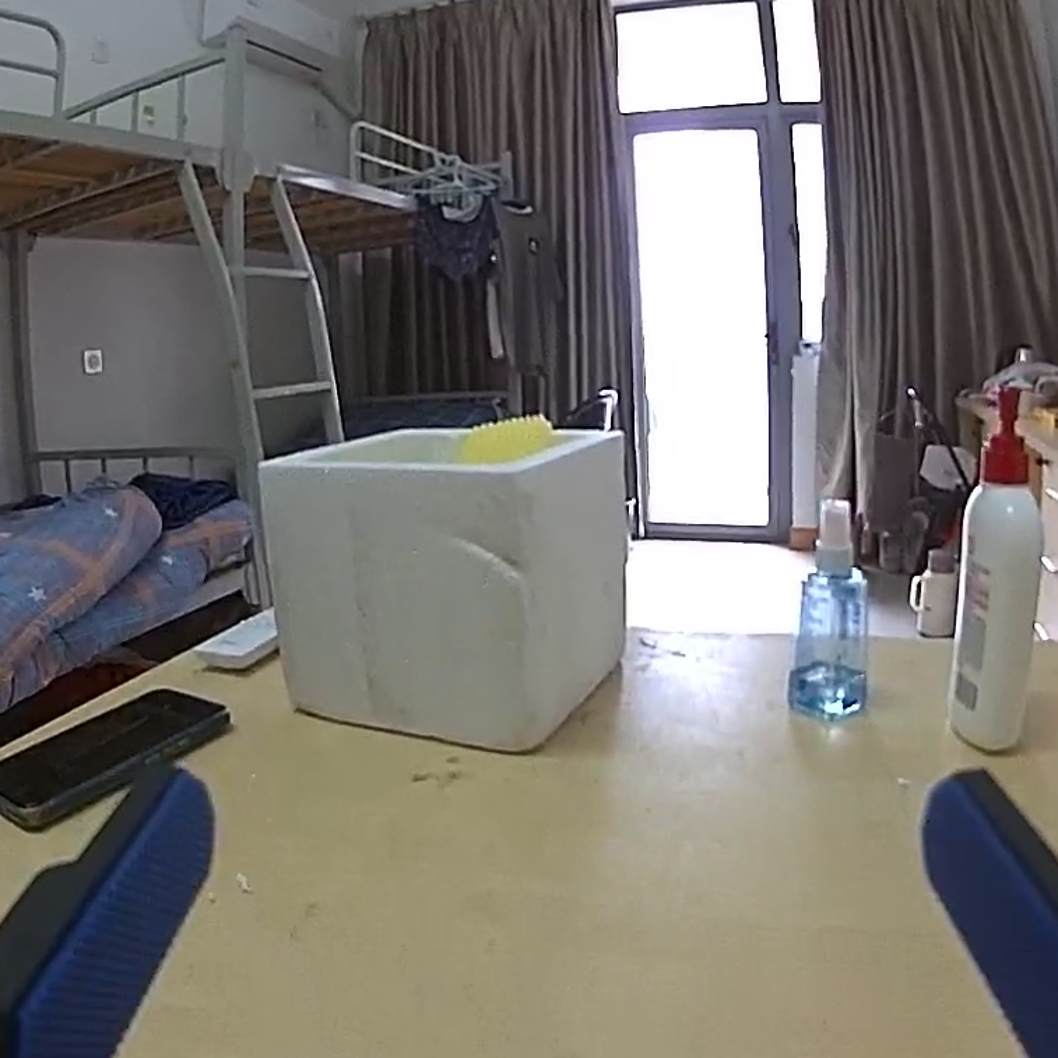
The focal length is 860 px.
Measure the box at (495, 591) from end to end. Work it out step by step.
True span ≈ 22.5 cm
Opposite edges: (273, 591), (624, 591)
Span in the image = 624 - 273 = 351 px
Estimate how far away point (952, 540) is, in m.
2.899
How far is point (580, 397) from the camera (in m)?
3.915
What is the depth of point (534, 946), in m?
0.305
